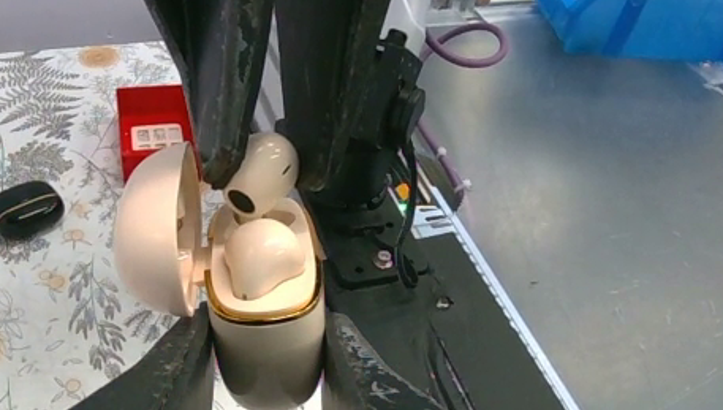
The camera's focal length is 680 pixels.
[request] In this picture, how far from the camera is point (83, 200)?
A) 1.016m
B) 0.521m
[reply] B)
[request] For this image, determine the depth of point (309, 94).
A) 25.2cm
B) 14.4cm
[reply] B)
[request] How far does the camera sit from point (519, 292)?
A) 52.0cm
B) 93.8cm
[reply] A)
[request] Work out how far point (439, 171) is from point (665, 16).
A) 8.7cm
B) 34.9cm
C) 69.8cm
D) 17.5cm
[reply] B)
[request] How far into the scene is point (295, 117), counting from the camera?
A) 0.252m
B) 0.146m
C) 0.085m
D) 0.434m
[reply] B)
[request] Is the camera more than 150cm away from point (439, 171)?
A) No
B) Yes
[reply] A)
